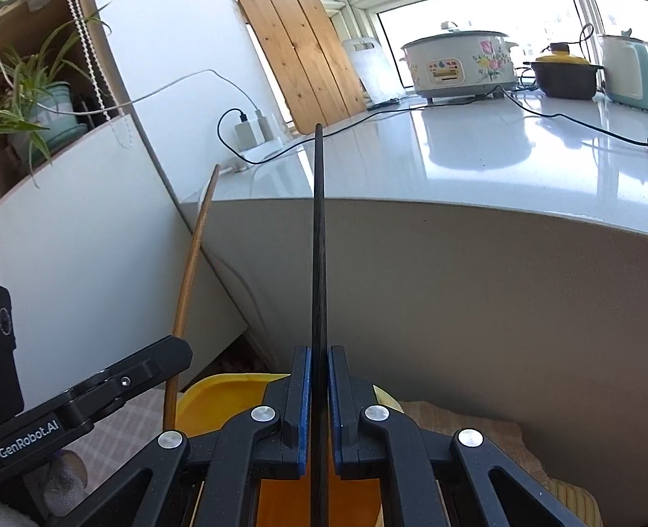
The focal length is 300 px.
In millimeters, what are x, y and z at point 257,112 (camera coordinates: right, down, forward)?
(-126, -292, 522)

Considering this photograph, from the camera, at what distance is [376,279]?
0.825 ft

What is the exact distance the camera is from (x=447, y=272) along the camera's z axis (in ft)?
0.642

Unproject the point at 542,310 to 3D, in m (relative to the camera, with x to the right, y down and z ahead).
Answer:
(0.139, 0.028, 0.154)

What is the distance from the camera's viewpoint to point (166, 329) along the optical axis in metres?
0.517

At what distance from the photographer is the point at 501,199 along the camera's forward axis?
6.06 inches

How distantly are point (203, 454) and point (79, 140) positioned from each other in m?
0.537

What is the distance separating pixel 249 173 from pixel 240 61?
0.281 m

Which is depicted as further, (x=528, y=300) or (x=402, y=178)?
(x=402, y=178)

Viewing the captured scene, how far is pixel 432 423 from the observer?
0.239 meters

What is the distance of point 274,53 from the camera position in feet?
1.793

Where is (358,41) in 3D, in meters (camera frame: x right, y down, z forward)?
(0.105, -0.667, 0.727)

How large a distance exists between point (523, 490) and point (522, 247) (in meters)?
0.139

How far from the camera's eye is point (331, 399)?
0.277 ft

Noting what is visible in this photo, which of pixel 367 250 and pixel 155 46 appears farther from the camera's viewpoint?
pixel 155 46

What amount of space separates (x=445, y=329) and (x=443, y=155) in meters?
0.154

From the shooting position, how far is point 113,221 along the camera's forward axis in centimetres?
41.7

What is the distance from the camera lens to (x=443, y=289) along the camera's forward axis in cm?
20.6

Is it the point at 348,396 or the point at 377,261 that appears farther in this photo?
the point at 377,261

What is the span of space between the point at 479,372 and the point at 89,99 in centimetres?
66.4

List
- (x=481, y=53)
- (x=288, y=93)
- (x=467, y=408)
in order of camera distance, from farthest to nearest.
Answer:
(x=288, y=93), (x=481, y=53), (x=467, y=408)

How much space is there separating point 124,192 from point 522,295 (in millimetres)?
551

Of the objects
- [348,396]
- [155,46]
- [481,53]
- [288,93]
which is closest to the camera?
[348,396]
